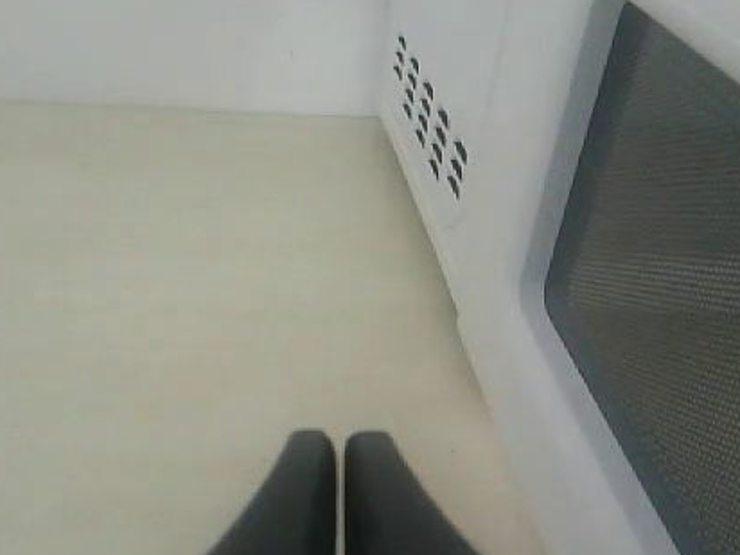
Find the depth of the spot at (x=509, y=462). Tell me briefly. -> Somewhere near 15.0 inches.
Distance between the spot at (x=376, y=518) and the spot at (x=717, y=417) please
Tell me briefly. -> Straight line: 6.8 inches.
Can you tell me which is farther away, the spot at (x=356, y=334) or the spot at (x=376, y=518)? Answer in a sentence. -> My answer is the spot at (x=356, y=334).
Could you estimate how far the spot at (x=223, y=405) is from the camera? Tell me briefly. -> Estimated at 15.5 inches.
distance the spot at (x=42, y=246) and the spot at (x=588, y=424)
Answer in a sentence. -> The distance is about 12.6 inches.
Depth of the spot at (x=42, y=246) from the viewer? Tell me briefly. -> Depth: 19.1 inches.
Find the depth of the spot at (x=717, y=417). Tell me briefly. -> 9.3 inches or so.
